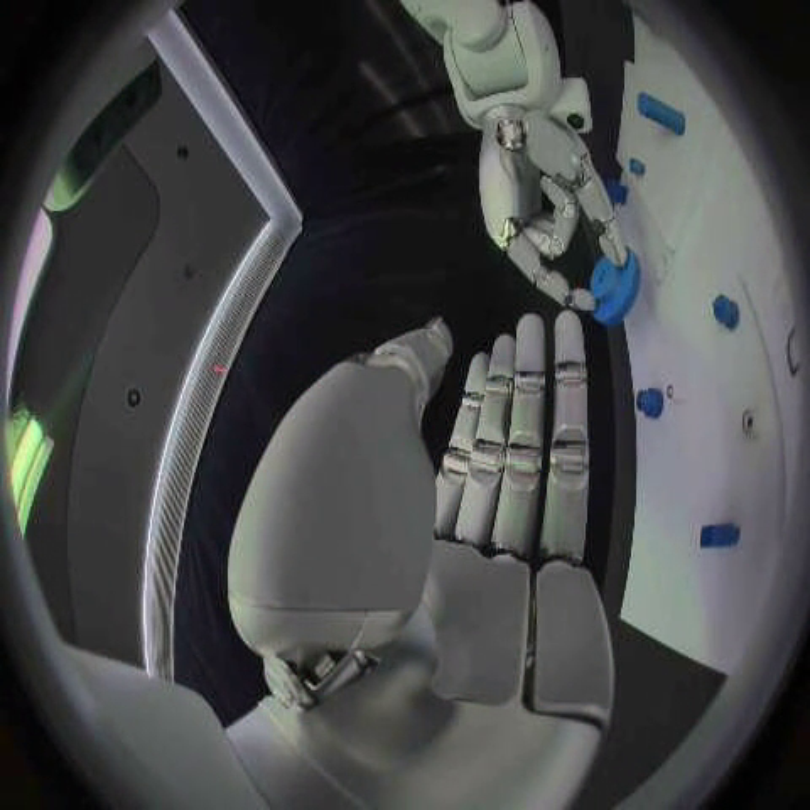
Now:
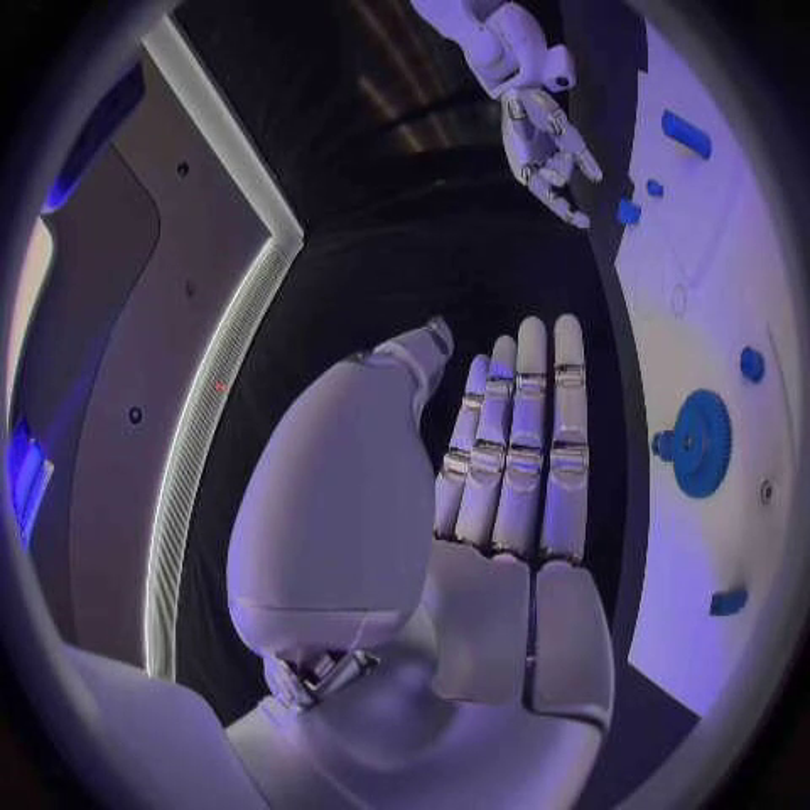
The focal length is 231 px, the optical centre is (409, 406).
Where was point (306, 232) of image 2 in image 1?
[305, 215]
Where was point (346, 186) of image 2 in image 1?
[346, 171]
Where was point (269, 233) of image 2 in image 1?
[267, 217]
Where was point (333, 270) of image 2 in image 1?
[332, 254]
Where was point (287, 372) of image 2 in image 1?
[286, 353]
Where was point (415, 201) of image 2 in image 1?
[415, 187]
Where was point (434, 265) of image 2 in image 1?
[433, 250]
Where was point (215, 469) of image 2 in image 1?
[213, 451]
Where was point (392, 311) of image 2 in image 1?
[390, 293]
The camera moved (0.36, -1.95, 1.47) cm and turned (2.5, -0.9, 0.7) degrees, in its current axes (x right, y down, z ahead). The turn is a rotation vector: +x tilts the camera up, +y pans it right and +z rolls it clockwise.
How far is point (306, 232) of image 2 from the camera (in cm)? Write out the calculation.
In image 1: (305, 215)
Lens distortion: too large to triangulate
Depth: about 129.8 cm
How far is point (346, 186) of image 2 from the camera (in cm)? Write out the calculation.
In image 1: (346, 171)
Lens distortion: too large to triangulate
Depth: about 108.1 cm
